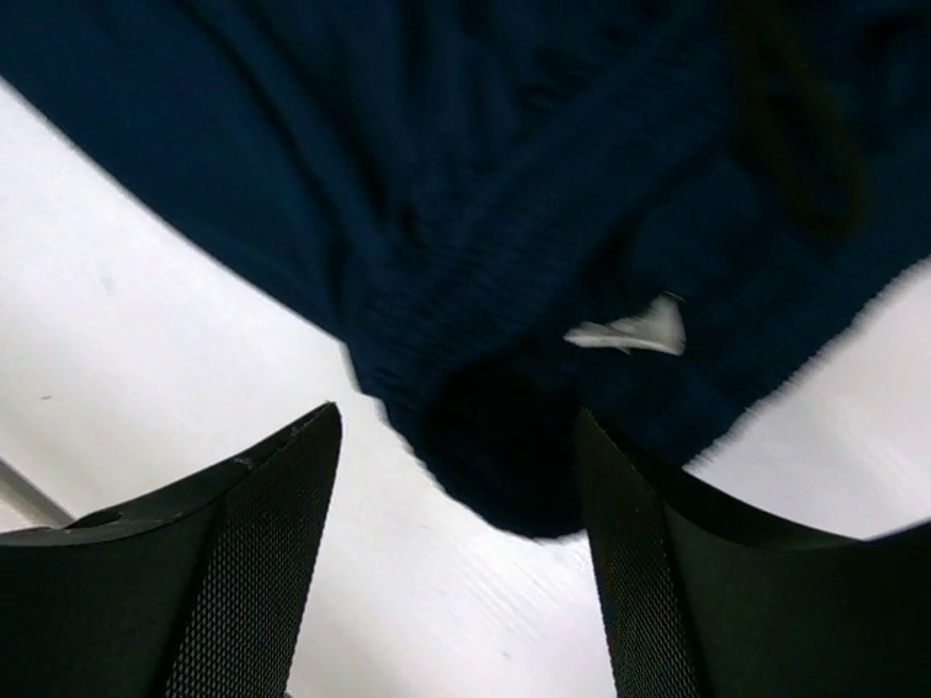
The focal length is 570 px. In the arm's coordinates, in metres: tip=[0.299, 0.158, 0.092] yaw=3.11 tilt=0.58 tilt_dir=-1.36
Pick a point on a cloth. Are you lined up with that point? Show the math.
Cloth: pixel (460, 182)
Where the gripper would land: (479, 367)
Gap right in the image ≈ -0.007 m
Gap up in the image ≈ 0.058 m
Image right, in the arm's axes = (cos(yaw), sin(yaw)) = (cos(3.11), sin(3.11)) = (-1.000, 0.032)
Image up, in the arm's axes = (-sin(yaw), cos(yaw)) = (-0.032, -1.000)
Move = gap right × image right + gap up × image up = -0.007 × (-1.000, 0.032) + 0.058 × (-0.032, -1.000) = (0.005, -0.058) m
Goal = tip + move = (0.299, 0.158) + (0.005, -0.058) = (0.304, 0.100) m
Distance to move = √(0.005² + (-0.058)²) = 0.058 m
Lined up (within 0.02 m)? 0.058 ≥ 0.02, so no
